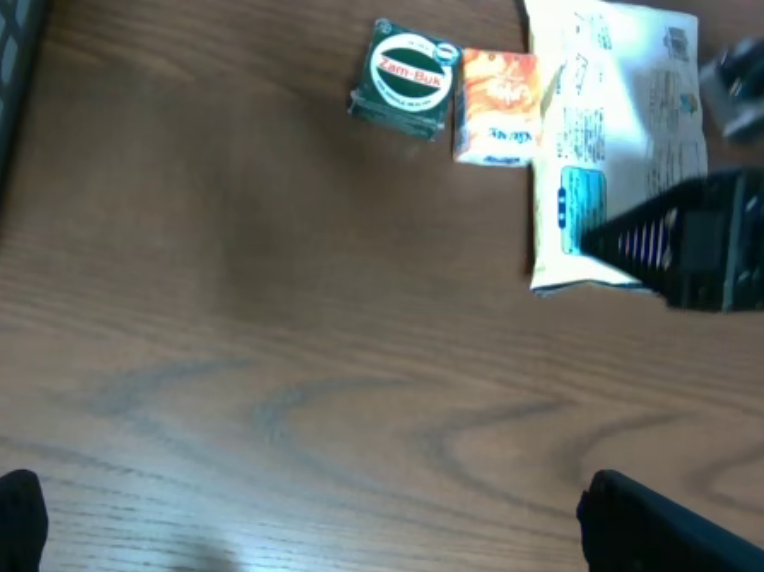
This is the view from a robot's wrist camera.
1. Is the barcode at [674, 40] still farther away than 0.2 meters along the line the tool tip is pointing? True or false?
true
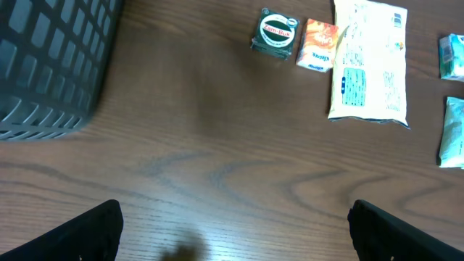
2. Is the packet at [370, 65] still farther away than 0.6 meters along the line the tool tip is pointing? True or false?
false
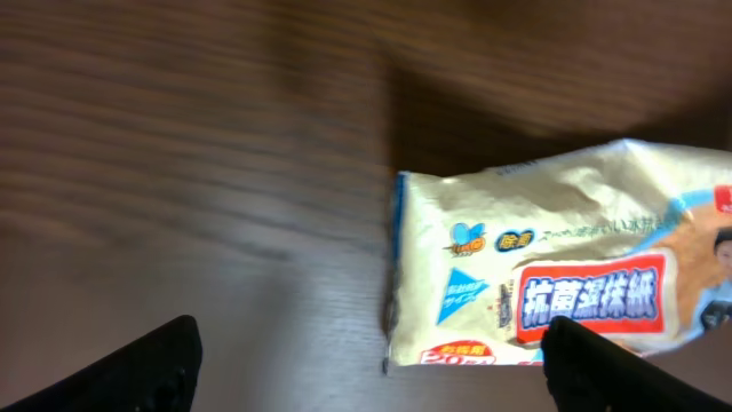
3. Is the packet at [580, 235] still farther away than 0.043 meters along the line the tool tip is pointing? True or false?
true
